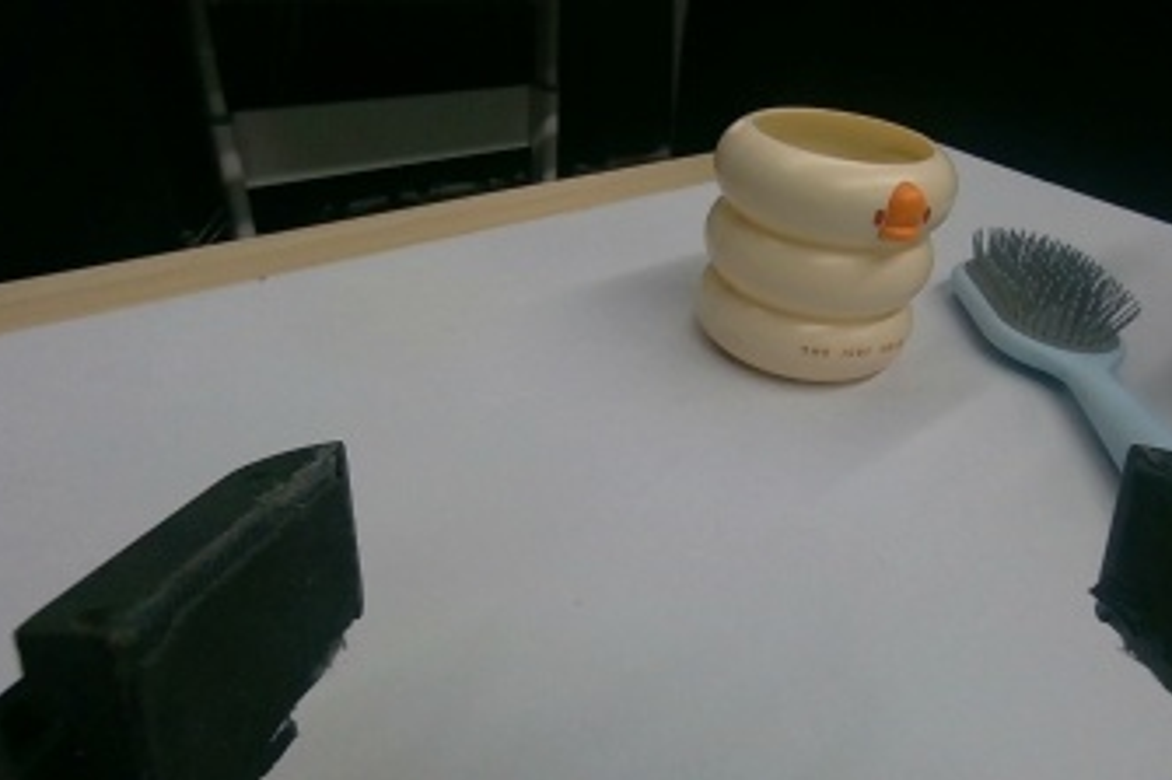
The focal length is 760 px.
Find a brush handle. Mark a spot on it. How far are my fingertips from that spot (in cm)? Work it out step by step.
Where the fingertips would meet: at (726, 470), depth ~ 11.4 cm
Brush handle: at (1100, 383), depth ~ 34.2 cm
Ahead = object depth - fingertip depth = 34.2 - 11.4 = 22.8 cm
Right of the fingertips ~ 18.9 cm
Down from the fingertips ~ -2.4 cm
Distance = sqrt(ahead**2 + right**2 + down**2) = sqrt(22.8**2 + 18.9**2 + (-2.4)**2) = 29.7 cm
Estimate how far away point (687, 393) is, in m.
0.332
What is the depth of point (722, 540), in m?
0.261
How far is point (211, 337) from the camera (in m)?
0.326
